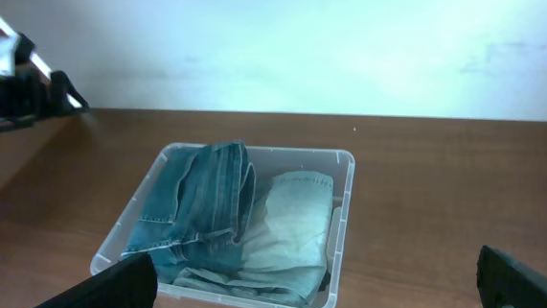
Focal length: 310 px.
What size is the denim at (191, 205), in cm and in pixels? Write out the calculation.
True span ≈ 22.5 cm
Edge pixels: (179, 271), (203, 147)
Span in pixels = √((203 - 179)² + (271 - 147)²) = 126 px
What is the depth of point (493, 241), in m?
0.538
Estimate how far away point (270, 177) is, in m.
0.590
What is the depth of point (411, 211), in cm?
60.0
